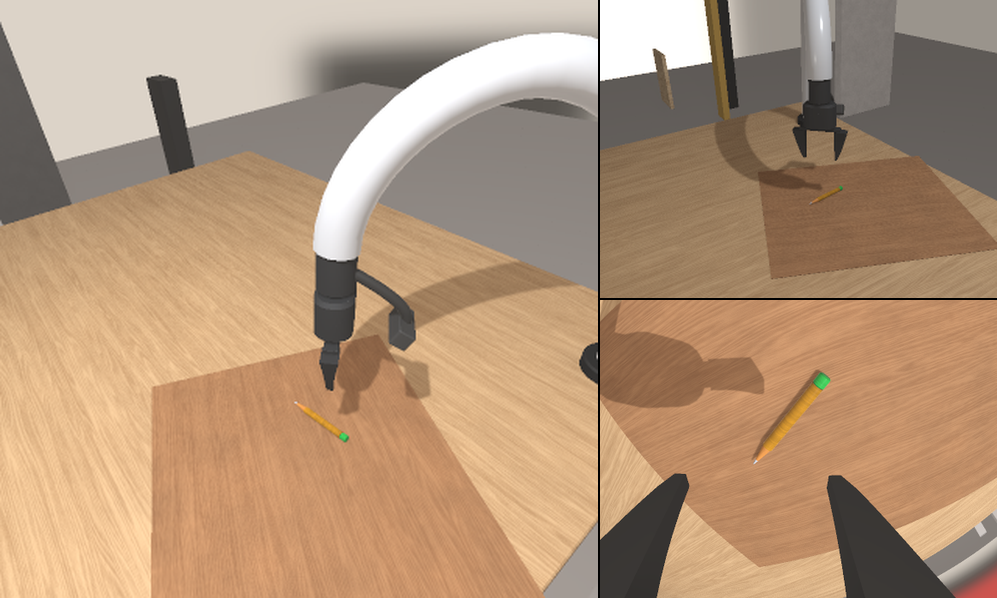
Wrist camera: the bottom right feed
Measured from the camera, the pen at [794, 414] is 0.177 meters away.
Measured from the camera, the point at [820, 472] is 0.230 meters away.
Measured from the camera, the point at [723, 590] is 0.435 meters away.
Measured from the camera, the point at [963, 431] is 0.219 meters away.
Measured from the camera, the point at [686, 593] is 0.461 meters away.
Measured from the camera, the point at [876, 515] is 0.085 meters away.
